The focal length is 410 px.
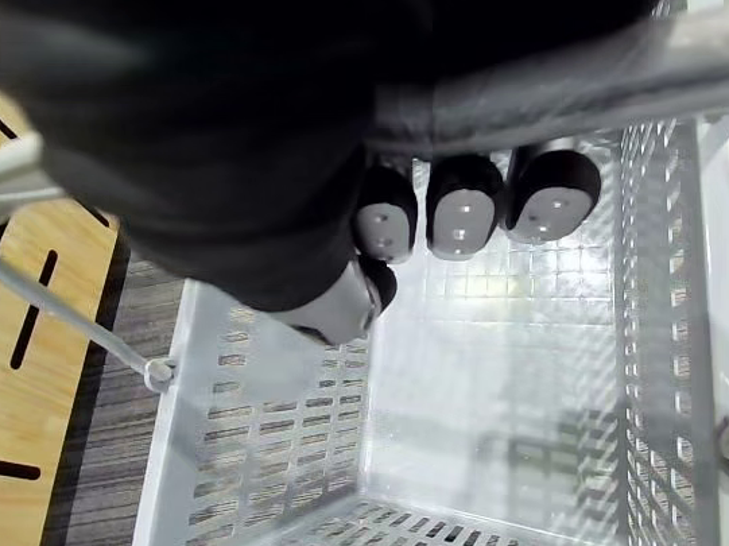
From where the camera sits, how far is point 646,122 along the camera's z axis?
56mm

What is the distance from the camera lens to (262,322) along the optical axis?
25.3 cm

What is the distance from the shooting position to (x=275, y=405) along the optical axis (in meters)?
0.263

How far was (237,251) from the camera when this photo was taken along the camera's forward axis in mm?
67

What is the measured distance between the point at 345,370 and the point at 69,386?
0.655 metres

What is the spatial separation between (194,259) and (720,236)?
6.22 inches

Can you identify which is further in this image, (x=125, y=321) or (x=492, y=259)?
(x=125, y=321)

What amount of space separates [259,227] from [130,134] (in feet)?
0.068

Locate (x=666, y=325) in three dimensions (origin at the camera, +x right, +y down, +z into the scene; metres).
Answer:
(0.144, 0.025, 0.189)

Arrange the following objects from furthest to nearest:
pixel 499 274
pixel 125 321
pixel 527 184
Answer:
pixel 125 321 > pixel 499 274 > pixel 527 184

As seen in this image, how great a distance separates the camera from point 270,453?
26.0 cm

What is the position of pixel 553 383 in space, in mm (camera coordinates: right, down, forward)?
(146, 86, 310)

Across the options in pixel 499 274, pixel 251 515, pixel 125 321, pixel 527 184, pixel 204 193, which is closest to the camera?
pixel 204 193

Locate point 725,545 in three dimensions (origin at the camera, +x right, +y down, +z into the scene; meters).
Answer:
(0.105, 0.079, 0.112)

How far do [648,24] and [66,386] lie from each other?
2.976 feet

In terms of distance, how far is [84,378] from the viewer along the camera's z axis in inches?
31.39

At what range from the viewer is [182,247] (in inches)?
2.55

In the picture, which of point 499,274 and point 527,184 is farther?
point 499,274

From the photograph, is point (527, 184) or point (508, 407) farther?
point (508, 407)

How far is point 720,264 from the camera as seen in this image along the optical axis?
0.419 ft

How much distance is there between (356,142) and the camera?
6.2 centimetres

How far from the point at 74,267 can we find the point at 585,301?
0.855 meters

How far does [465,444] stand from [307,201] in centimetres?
31.1
